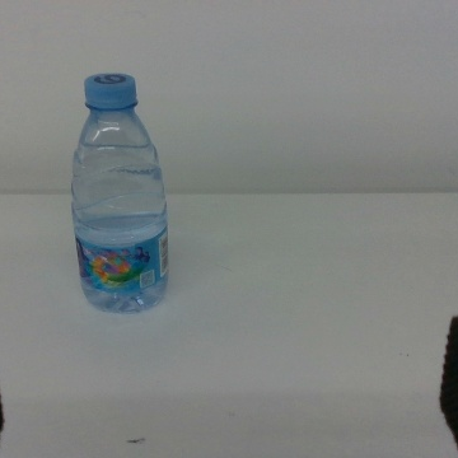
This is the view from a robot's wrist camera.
Q1. Sanity check: how long is the bottle really in millimetres?
A1. 160 millimetres

Q2. the bottle, width
(in millimetres)
A2. 59 millimetres

Q3. the depth at the bottle in millimetres?
A3. 362 millimetres

